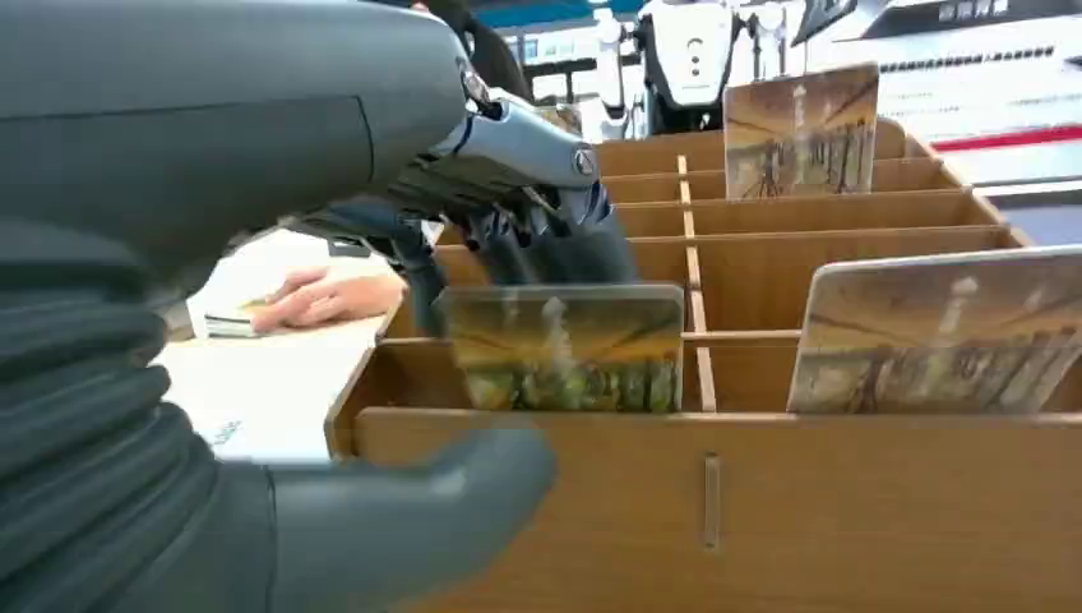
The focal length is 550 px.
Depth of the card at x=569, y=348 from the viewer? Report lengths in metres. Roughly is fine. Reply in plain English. In this image, the depth of the card at x=569, y=348 is roughly 0.13m.
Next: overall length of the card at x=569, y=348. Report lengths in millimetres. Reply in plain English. Measured end to end, the card at x=569, y=348 is approximately 55mm.
